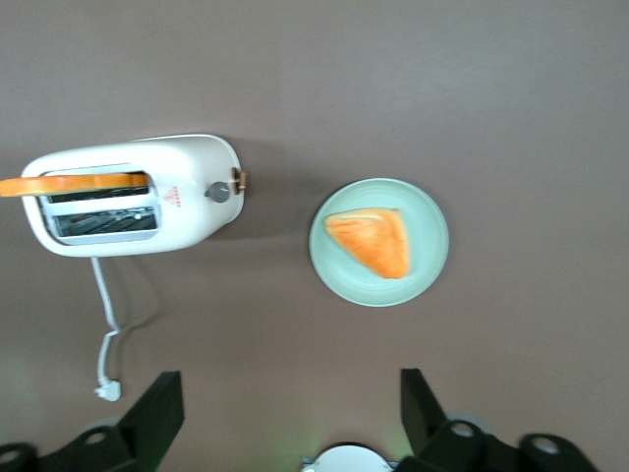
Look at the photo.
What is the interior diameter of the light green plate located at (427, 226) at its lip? 189 mm
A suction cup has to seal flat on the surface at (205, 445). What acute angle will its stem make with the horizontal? 90 deg
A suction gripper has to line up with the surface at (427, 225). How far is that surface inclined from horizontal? 8 deg
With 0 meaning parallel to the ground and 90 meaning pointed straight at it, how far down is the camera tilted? 73 deg
